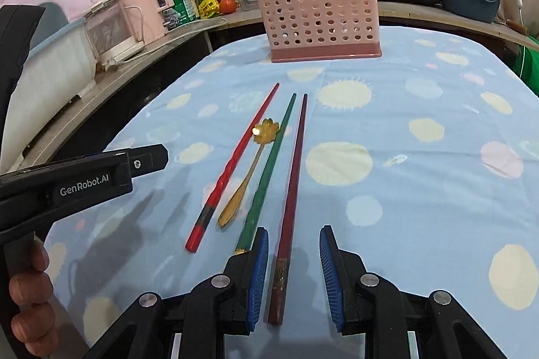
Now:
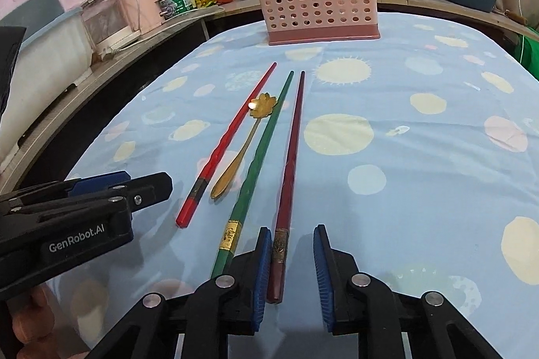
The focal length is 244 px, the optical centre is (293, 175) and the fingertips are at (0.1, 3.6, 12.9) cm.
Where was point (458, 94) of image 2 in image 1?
[456, 119]
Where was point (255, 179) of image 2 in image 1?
[259, 208]
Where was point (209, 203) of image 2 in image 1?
[216, 231]
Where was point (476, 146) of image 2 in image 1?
[471, 174]
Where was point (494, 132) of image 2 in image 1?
[490, 159]
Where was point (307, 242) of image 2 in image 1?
[306, 271]
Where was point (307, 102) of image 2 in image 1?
[309, 128]
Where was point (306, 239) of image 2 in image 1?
[305, 269]
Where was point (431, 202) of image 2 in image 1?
[424, 232]
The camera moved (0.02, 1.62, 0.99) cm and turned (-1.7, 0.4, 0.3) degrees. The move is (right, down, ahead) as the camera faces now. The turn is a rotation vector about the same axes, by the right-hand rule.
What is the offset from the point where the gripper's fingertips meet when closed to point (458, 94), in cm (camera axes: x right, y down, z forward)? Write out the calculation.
Match in image 1: (456, 119)
Lens distortion: too large to triangulate
Depth ≈ 19.0 cm
Right of the camera ≈ 16.3 cm
Down from the camera ≈ -8.0 cm
From the fingertips = (right, down, depth) − fingertips = (16.3, -8.0, 19.0) − (0.1, 3.6, 12.9) = (16.2, -11.6, 6.1) cm
Between the fingers? no
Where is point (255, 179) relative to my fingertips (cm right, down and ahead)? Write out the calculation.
Match in image 1: (259, 208)
Lens distortion: small
With the camera's turn undone = (259, 208) rotated by (1.7, -0.4, -0.3) degrees = (258, 201)
Parallax in y = 201 − 179 = 22 px
Pixels from centre = 201 − 175 = 26 px
Depth = (focal length × move down − pixels from centre × move ahead) / parallax = (244 × 1.62 − 26 × 0.99) / 22 = (395.28 − 25.74) / 22 = 369.54 / 22 = 16.8 cm
Right of the camera = (x − centre x) × depth / focal length = (255 − 293) × 16.8 / 244 = -2.6 cm
Down from the camera = (y − centre y) × depth / focal length = (179 − 175) × 16.8 / 244 = 0.3 cm
From the fingertips = (right, down, depth) − fingertips = (-2.6, 0.3, 16.8) − (0.1, 3.6, 12.9) = (-2.7, -3.3, 3.9) cm
Between the fingers? no
